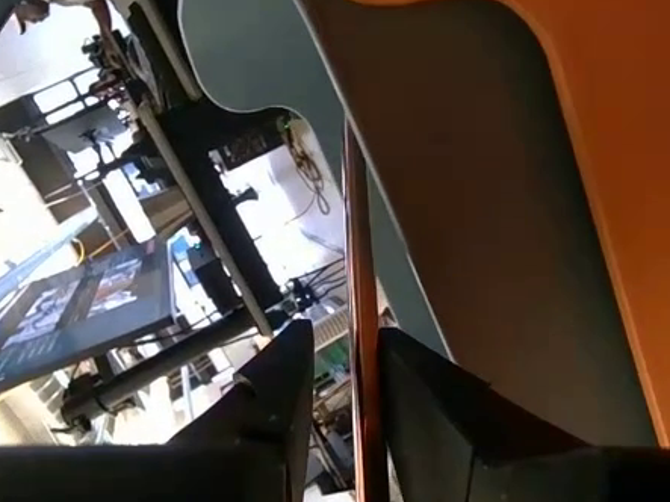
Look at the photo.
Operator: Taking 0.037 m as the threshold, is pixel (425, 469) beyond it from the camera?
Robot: yes
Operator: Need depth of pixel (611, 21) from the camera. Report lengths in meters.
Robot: 0.104 m
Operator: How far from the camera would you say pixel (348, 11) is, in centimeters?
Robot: 9.4 cm
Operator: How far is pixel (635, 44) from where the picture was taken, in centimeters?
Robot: 10.6 cm
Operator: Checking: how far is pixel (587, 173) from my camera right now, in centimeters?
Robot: 11.2 cm
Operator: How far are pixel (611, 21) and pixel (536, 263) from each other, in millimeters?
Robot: 53 mm
